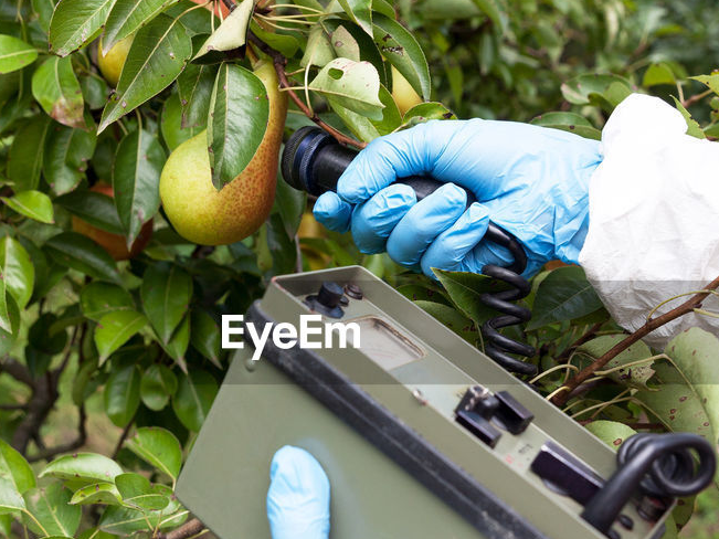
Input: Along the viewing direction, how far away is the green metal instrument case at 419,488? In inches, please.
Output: Approximately 14.8 in.
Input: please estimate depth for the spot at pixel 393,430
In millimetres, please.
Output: Approximately 374 mm.
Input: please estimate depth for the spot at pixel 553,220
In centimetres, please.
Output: Approximately 54.6 cm.
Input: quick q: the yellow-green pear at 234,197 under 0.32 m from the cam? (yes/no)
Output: No.
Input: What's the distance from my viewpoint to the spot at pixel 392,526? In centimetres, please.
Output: Approximately 39.0 cm.
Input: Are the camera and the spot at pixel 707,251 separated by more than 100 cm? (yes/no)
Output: No.
